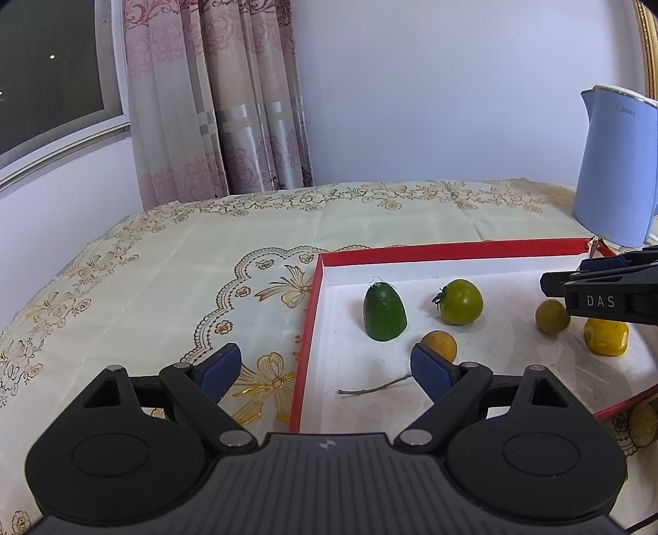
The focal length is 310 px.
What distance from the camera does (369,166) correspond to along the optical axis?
1178 millimetres

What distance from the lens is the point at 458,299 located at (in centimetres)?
21.6

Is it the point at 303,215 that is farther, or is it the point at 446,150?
the point at 446,150

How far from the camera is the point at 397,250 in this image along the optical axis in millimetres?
280

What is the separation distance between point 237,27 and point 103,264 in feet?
2.414

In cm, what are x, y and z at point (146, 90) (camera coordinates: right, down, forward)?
(-48.1, -48.7, 60.7)

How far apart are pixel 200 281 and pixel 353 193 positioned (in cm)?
29.4

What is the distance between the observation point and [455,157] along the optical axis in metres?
1.022

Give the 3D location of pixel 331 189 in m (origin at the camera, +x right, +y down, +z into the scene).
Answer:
(0.008, -0.149, 0.530)

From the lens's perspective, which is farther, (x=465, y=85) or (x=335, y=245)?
(x=465, y=85)

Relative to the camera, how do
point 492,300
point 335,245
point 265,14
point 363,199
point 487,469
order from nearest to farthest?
1. point 487,469
2. point 492,300
3. point 335,245
4. point 363,199
5. point 265,14

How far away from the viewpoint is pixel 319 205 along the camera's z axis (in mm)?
472

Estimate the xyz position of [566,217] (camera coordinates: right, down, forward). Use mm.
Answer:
(385, -91, 378)

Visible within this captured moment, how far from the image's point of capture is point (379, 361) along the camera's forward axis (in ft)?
0.701

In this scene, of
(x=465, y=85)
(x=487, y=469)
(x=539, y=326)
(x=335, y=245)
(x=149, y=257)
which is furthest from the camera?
(x=465, y=85)

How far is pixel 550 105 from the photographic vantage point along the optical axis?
0.760 m

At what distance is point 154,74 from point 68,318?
65.9 cm

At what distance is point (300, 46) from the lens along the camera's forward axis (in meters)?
0.990

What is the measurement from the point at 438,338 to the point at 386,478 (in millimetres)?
154

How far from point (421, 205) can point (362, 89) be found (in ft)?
2.740

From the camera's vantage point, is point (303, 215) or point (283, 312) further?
point (303, 215)

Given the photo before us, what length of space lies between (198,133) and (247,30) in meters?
0.393

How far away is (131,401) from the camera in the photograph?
0.069 metres
